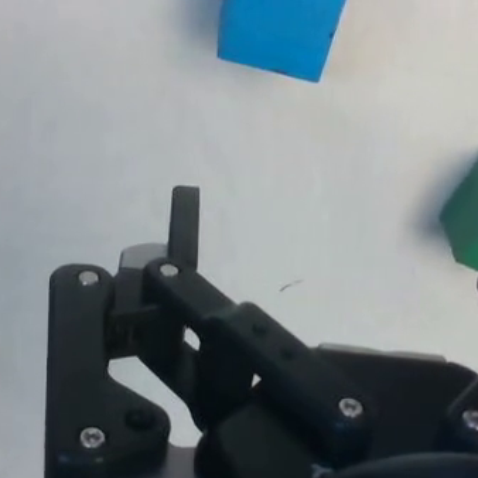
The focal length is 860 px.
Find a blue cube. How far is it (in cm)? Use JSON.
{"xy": [280, 34], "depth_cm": 39.1}
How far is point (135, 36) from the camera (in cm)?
44.2
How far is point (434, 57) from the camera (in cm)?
44.9
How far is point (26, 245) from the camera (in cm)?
52.5
